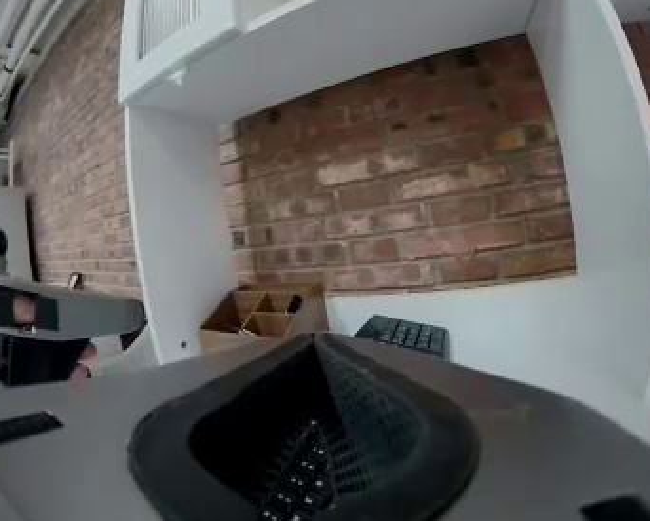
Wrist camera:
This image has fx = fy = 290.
Looking at this photo, what's the depth of the spot at 422,303?
0.523 metres
Looking at this photo, what's the depth of the spot at 493,314?
0.468 metres
Looking at this photo, what's the depth of the spot at 109,97?
0.947 metres
